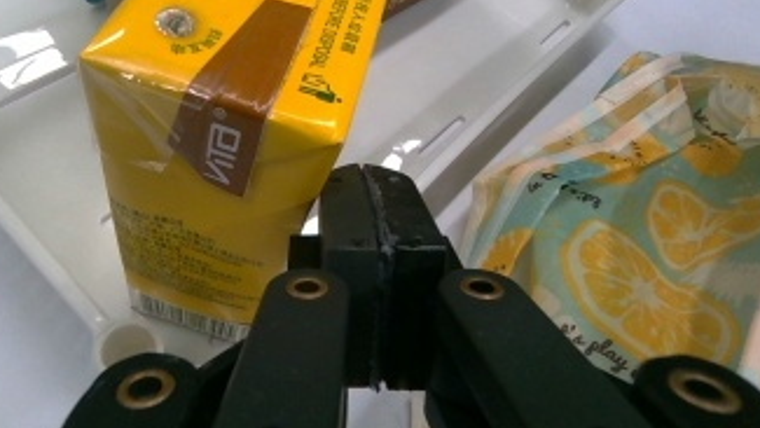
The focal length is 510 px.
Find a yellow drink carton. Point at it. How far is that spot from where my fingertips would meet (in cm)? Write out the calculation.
Where the fingertips would meet: pixel (356, 210), depth ≈ 11.2 cm
Yellow drink carton: pixel (230, 97), depth ≈ 8.8 cm
Forward = object depth − fingertip depth = 8.8 − 11.2 = -2.4 cm
Right of the fingertips ≈ -2.4 cm
Down from the fingertips ≈ -2.0 cm
Total distance = √(forward² + right² + down²) = √((-2.4)² + (-2.4)² + (-2.0)²) = 3.9 cm
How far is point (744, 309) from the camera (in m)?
0.123
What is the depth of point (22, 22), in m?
0.209
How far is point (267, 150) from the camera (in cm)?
9.4
